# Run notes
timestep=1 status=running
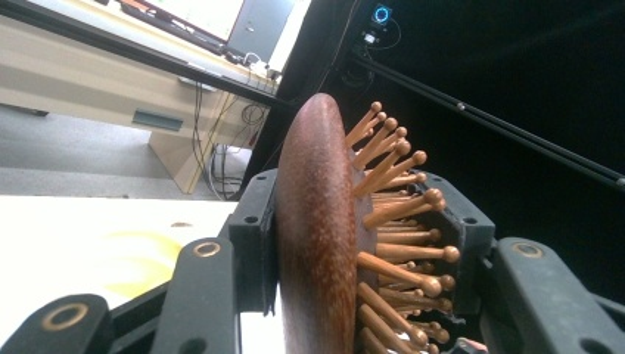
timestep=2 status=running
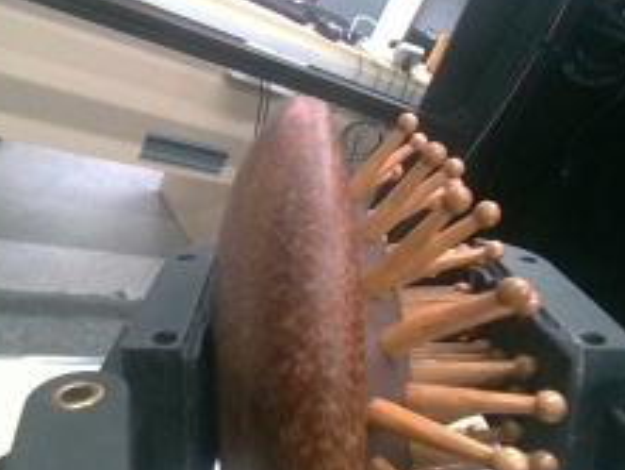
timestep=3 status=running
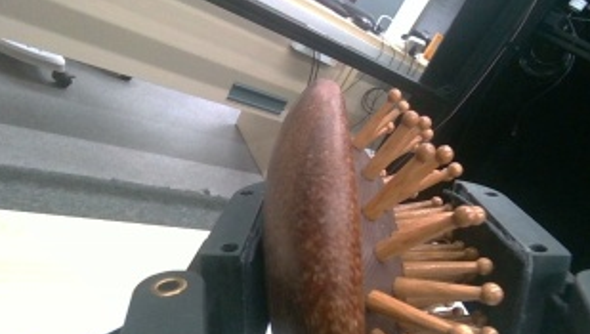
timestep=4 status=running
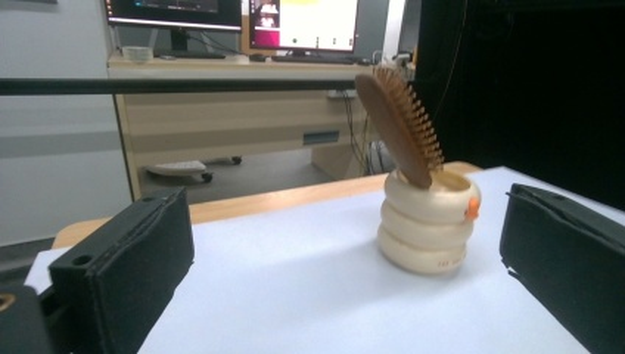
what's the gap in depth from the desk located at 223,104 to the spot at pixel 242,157 96.6 centimeters
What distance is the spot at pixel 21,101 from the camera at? 107.5 centimeters
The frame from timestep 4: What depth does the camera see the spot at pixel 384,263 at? 37.1 centimeters
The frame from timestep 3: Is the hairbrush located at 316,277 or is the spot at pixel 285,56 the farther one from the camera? the spot at pixel 285,56
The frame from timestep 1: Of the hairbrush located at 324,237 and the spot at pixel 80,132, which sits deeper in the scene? the spot at pixel 80,132
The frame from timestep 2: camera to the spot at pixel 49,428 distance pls 6.6 centimeters
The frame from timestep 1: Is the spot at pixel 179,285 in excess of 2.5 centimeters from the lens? yes
